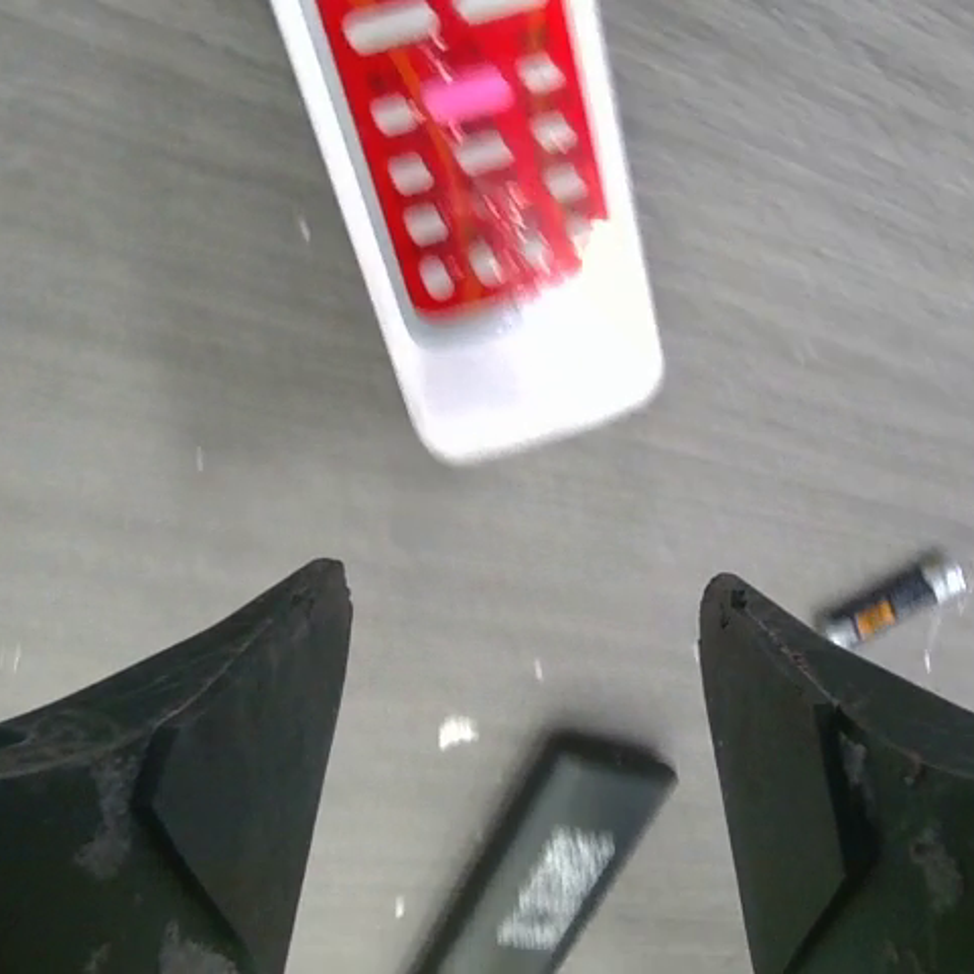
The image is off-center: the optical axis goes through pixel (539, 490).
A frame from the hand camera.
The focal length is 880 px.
### Using camera axes x right, y down, z forward, what displacement in centimetres would take the gripper's fingertips to the remote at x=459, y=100?
(-1.1, -8.4, 0.2)

### Locate the dark battery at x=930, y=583 relative to the gripper fingertips. Express the answer as x, y, z in centimetres on the camera axes x right, y down, z forward.
(11.2, 0.9, 9.3)

